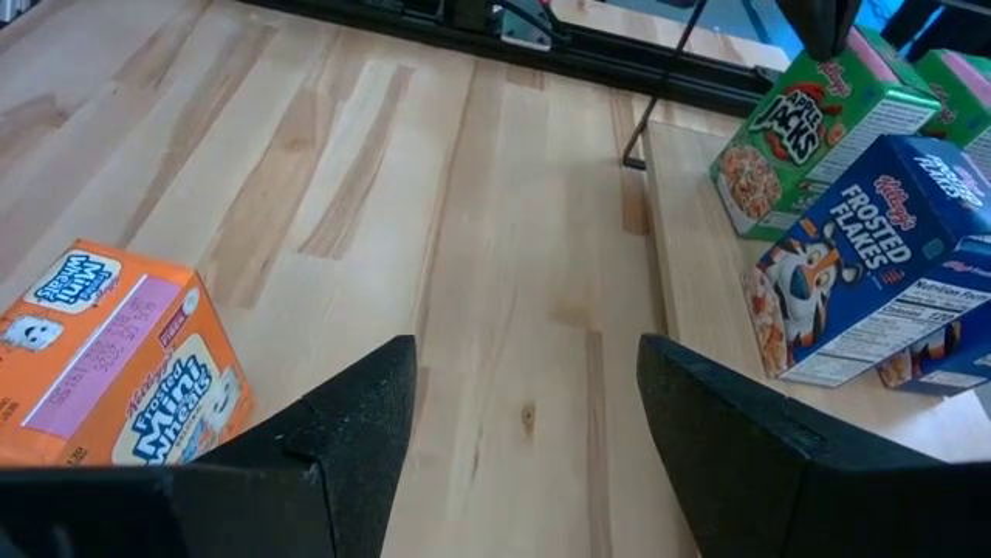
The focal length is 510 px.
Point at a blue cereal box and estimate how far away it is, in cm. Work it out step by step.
Location: (872, 273)
Edges: (827, 189), (914, 341)
Span in the image = √((914 - 827)² + (341 - 189)²) = 175 px
Actual span ≈ 8.4 cm
Distance = focal length · actual span / span in the image = 510 · 8.4 / 175 = 24.5 cm
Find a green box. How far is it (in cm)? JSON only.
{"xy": [954, 72], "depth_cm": 29.3}
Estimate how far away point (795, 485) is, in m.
0.06
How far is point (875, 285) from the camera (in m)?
0.23
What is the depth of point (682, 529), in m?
0.27
